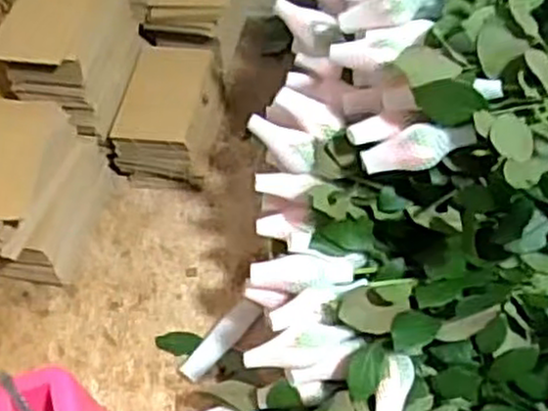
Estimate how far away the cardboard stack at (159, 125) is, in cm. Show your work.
Opposite edges: (165, 46), (165, 187)
Actual span ~ 15.6 cm
Span in the image = 187 - 46 = 141 px
Focal length ~ 750 px
Distance = focal length * actual span / span in the image = 750 * 15.6 / 141 = 83.0 cm
